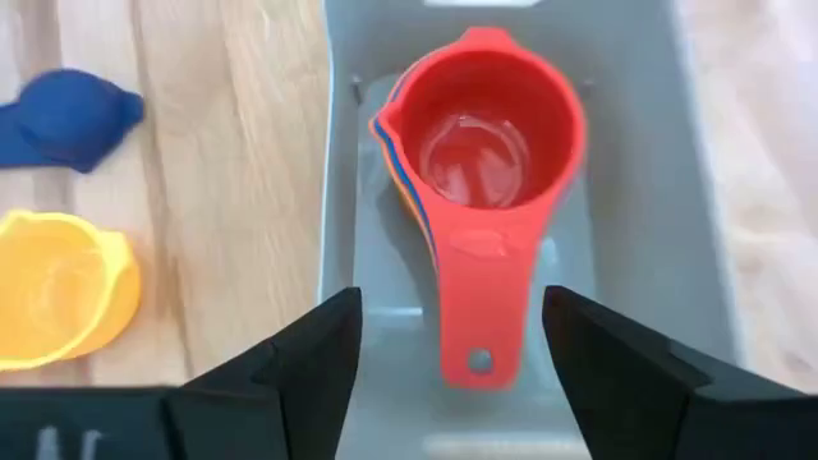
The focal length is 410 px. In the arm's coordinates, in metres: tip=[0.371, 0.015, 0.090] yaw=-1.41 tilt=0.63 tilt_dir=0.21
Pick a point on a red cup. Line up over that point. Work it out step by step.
Red cup: at (492, 141)
Where the gripper would land: (444, 314)
Gap right in the image ≈ 0.024 m
Gap up in the image ≈ 0.079 m
Image right, in the arm's axes = (cos(yaw), sin(yaw)) = (cos(-1.41), sin(-1.41)) = (0.160, -0.987)
Image up, in the arm's axes = (-sin(yaw), cos(yaw)) = (0.987, 0.160)
Move = gap right × image right + gap up × image up = 0.024 × (0.160, -0.987) + 0.079 × (0.987, 0.160) = (0.082, -0.011) m
Goal = tip + move = (0.371, 0.015) + (0.082, -0.011) = (0.453, 0.004) m
Distance to move = √(0.082² + (-0.011)²) = 0.083 m
Lined up already (within 0.02 m)? 0.083 ≥ 0.02, so no
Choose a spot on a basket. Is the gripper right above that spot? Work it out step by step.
Basket: at (697, 275)
Where the gripper would land: (444, 314)
Gap right in the image ≈ 0.095 m
Gap up in the image ≈ 0.015 m
Image right, in the arm's axes = (cos(yaw), sin(yaw)) = (cos(-1.41), sin(-1.41)) = (0.160, -0.987)
Image up, in the arm's axes = (-sin(yaw), cos(yaw)) = (0.987, 0.160)
Move = gap right × image right + gap up × image up = 0.095 × (0.160, -0.987) + 0.015 × (0.987, 0.160) = (0.030, -0.091) m
Goal = tip + move = (0.371, 0.015) + (0.030, -0.091) = (0.401, -0.076) m
Distance to move = √(0.030² + (-0.091)²) = 0.096 m
Lined up (within 0.02 m)? 0.096 ≥ 0.02, so no
